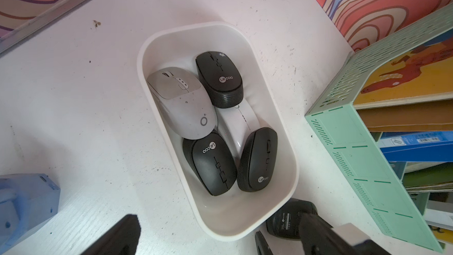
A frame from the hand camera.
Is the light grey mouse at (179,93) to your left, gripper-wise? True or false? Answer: True
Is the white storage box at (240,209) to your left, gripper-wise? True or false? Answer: False
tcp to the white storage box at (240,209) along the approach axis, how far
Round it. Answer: About 0.11m
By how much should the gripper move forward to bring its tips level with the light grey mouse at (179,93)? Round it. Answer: About 0.15m
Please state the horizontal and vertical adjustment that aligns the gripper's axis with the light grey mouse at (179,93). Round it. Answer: Left 0.05m / up 0.03m
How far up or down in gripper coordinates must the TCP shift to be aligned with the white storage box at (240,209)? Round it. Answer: Down 0.13m
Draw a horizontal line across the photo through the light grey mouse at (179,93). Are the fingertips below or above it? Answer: Below
